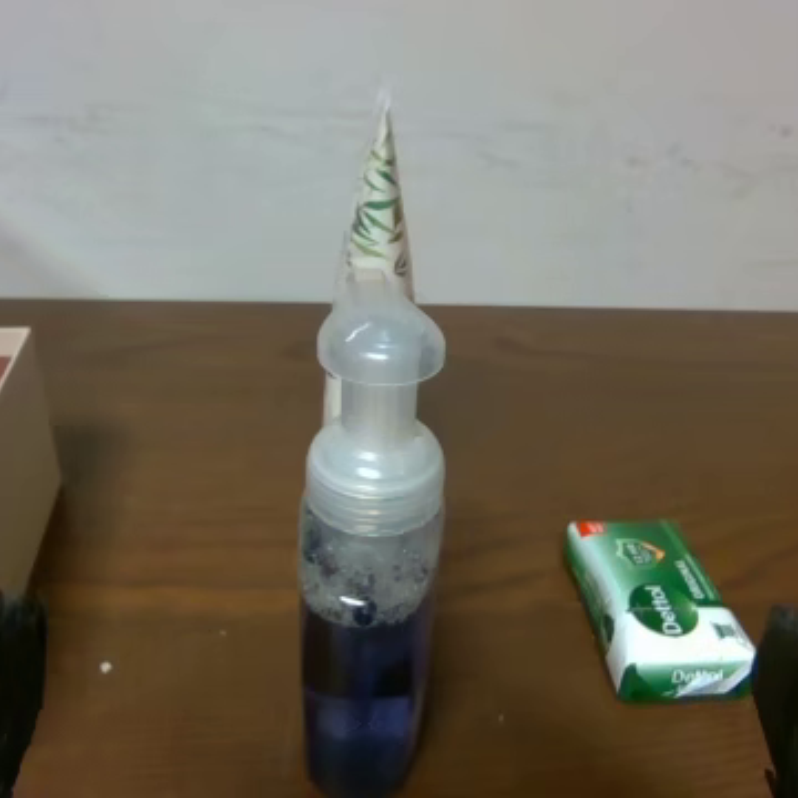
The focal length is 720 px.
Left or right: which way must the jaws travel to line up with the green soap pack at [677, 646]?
right

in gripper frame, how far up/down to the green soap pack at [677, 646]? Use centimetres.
down by 13.5 cm

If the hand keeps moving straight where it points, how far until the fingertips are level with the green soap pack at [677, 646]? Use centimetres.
14.4 cm

